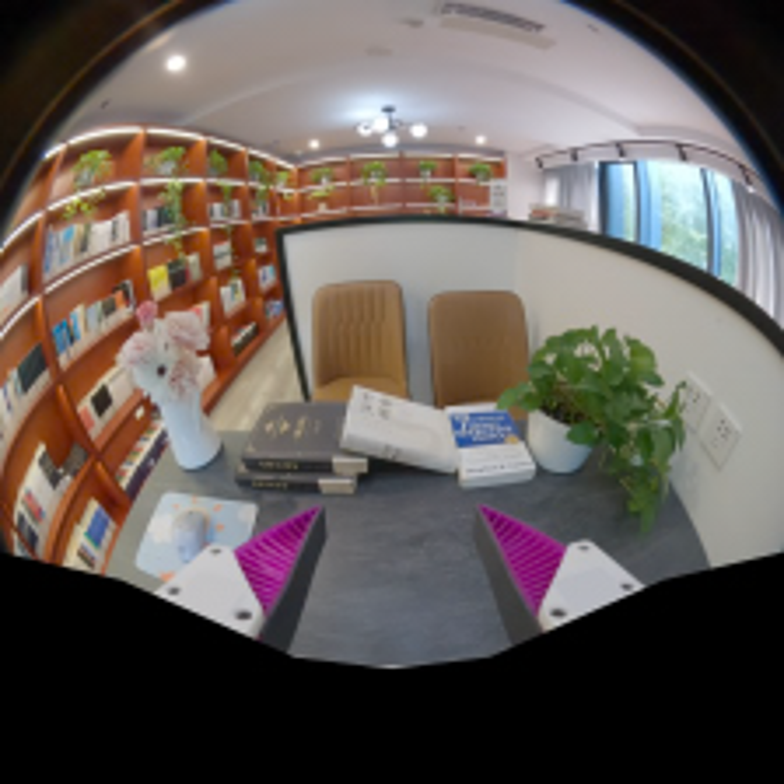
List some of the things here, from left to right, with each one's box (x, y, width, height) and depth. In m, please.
1. light blue mouse pad: [136, 494, 123, 87]; 0.450 m
2. white flower vase: [158, 388, 62, 81]; 0.545 m
3. green potted plant: [206, 150, 22, 28]; 1.686 m
4. black hardcover book: [234, 462, 123, 32]; 0.510 m
5. black hardcover book: [242, 402, 126, 74]; 0.553 m
6. brown leather chair: [312, 280, 98, 122]; 1.346 m
7. white book: [340, 385, 118, 87]; 0.542 m
8. green potted plant: [360, 161, 28, 42]; 3.638 m
9. brown leather chair: [427, 290, 101, 116]; 1.116 m
10. green potted plant: [427, 186, 28, 28]; 3.802 m
11. blue and white book: [444, 402, 92, 84]; 0.546 m
12. green potted plant: [469, 161, 25, 25]; 3.465 m
13. green potted plant: [497, 326, 189, 202]; 0.329 m
14. white flower vase: [528, 410, 64, 62]; 0.488 m

